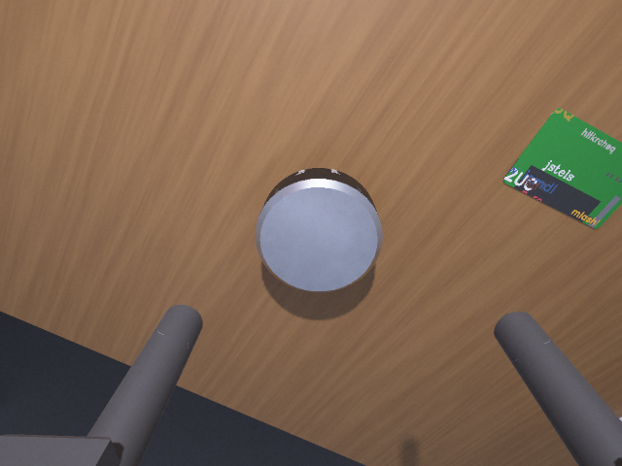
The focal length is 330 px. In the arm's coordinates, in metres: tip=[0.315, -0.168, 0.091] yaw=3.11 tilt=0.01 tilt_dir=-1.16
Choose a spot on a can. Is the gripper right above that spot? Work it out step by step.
Can: at (319, 231)
Spot straight below the gripper: (335, 207)
Offset right in the picture: about -0.009 m
Offset up in the picture: about -0.016 m
Picture right, in the arm's axes = (cos(yaw), sin(yaw)) = (cos(3.11), sin(3.11)) = (-1.000, 0.032)
Picture up, in the arm's axes = (-sin(yaw), cos(yaw)) = (-0.032, -1.000)
Move = offset right * picture right + offset up * picture up = -0.009 * (-1.000, 0.032) + (-0.016) * (-0.032, -1.000) = (0.010, 0.016) m
New position = tip + move = (0.315, -0.168) + (0.010, 0.016) = (0.325, -0.152) m
Length of the move = sqrt(0.010^2 + 0.016^2) = 0.019 m
Lined up (within 0.02 m)? 0.019 < 0.02, so yes
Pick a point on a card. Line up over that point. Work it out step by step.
Card: at (571, 169)
Spot straight below the gripper: (335, 207)
Offset right in the picture: about 0.161 m
Offset up in the picture: about 0.018 m
Picture right, in the arm's axes = (cos(yaw), sin(yaw)) = (cos(3.11), sin(3.11)) = (-1.000, 0.032)
Picture up, in the arm's axes = (-sin(yaw), cos(yaw)) = (-0.032, -1.000)
Move = offset right * picture right + offset up * picture up = 0.161 * (-1.000, 0.032) + 0.018 * (-0.032, -1.000) = (-0.162, -0.013) m
New position = tip + move = (0.315, -0.168) + (-0.162, -0.013) = (0.153, -0.181) m
Length of the move = sqrt((-0.162)^2 + (-0.013)^2) = 0.163 m
Lined up before the move (within 0.02 m)? 0.163 >= 0.02, so no
